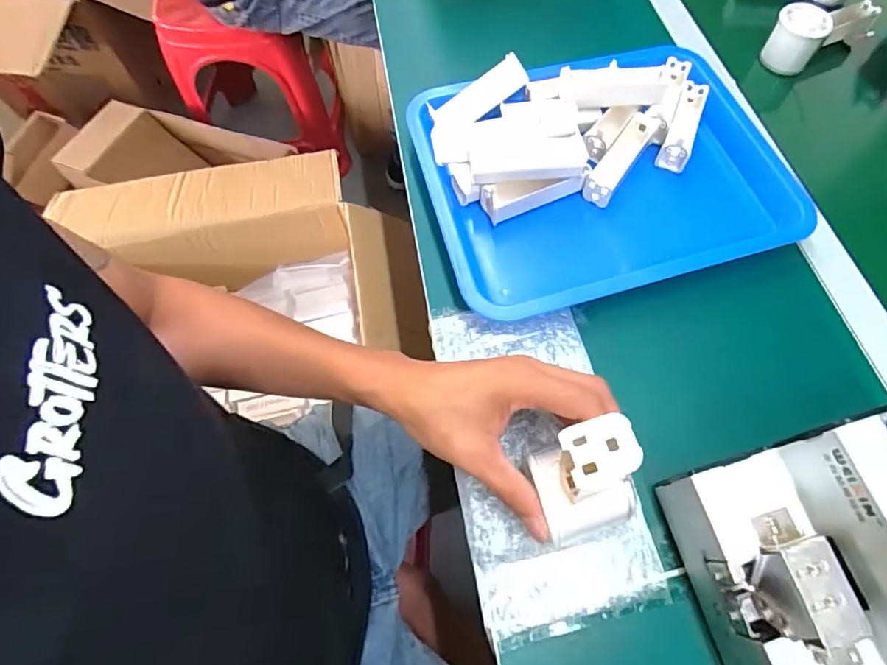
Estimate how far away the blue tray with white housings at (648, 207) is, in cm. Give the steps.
Endpoints: (446, 254), (781, 158)
Physical size ≈ 33.1 cm
Size in the image = sqrt((781 - 446)^2 + (254 - 158)^2) = 348 px
Focal length ≈ 500 px
Distance = focal length * physical size / size in the image = 500 * 33.1 / 348 = 47.6 cm
